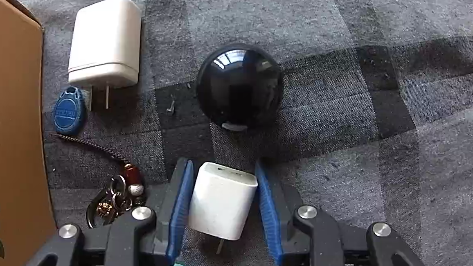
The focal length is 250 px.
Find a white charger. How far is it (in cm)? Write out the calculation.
Position in the image: (223, 192)
Edge pixels: (192, 193), (249, 210)
Span in pixels = √((249 - 192)² + (210 - 193)²) = 59 px
Real span ≈ 2.5 cm
Depth = focal length · real span / span in pixels = 250 · 2.5 / 59 = 10.6 cm
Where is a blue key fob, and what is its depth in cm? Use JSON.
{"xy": [68, 114], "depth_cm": 13.8}
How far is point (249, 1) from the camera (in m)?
0.140
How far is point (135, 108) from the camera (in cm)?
13.7
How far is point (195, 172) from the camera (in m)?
0.125
